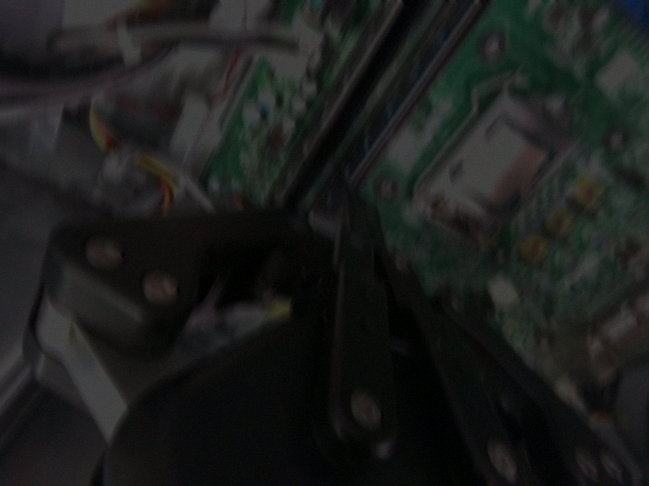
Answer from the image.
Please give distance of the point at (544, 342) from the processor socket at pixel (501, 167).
About 12.0 centimeters.
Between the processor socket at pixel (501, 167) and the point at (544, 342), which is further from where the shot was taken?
The point at (544, 342) lies farther out.
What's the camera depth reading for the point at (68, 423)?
18.4 centimeters or so.
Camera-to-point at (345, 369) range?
It's 7.0 centimeters away.
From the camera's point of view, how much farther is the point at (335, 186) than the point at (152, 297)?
12.7 centimeters behind.
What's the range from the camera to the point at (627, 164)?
18.7 centimeters, roughly.
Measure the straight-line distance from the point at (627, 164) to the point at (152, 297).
About 21.4 centimeters, straight-line.
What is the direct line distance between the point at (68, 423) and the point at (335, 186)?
Somewhere around 16.7 centimeters.
